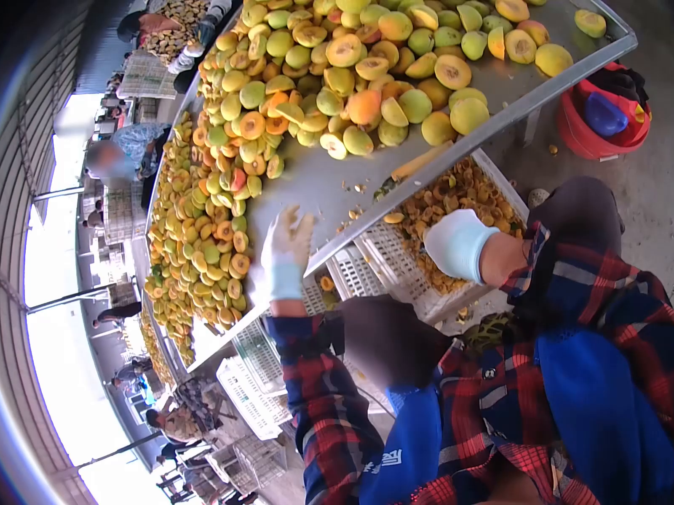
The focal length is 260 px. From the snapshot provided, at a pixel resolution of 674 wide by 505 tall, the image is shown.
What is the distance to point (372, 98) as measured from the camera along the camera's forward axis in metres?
0.35

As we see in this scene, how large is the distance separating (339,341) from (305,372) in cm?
8.0

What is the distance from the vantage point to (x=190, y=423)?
1.75 meters

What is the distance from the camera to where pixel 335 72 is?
356 millimetres

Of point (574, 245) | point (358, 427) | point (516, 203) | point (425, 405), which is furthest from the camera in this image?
point (516, 203)

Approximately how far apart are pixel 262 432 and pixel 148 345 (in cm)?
202.9

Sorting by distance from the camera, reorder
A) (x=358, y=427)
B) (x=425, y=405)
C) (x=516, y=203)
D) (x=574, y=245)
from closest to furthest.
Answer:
(x=574, y=245), (x=425, y=405), (x=358, y=427), (x=516, y=203)

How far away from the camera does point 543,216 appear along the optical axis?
0.763 ft

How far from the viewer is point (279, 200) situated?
61.6 cm

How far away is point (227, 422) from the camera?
7.555 ft

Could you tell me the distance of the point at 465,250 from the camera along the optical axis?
0.27m

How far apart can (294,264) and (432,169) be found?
0.789 feet

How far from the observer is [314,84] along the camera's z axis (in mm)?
464

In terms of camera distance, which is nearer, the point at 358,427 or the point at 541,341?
the point at 541,341

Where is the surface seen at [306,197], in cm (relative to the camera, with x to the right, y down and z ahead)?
(-6.8, -12.0, 55.6)

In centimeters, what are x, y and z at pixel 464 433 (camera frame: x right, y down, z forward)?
(10.0, 15.2, 15.6)

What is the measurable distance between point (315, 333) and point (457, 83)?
439 mm

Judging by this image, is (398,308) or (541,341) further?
(398,308)

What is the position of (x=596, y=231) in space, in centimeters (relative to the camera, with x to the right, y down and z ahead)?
(27.3, -2.5, 17.0)

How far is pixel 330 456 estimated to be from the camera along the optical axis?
8.74 inches

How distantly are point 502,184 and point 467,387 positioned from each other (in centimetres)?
38.2

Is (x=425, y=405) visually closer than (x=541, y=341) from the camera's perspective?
No

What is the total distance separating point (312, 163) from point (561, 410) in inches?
22.64
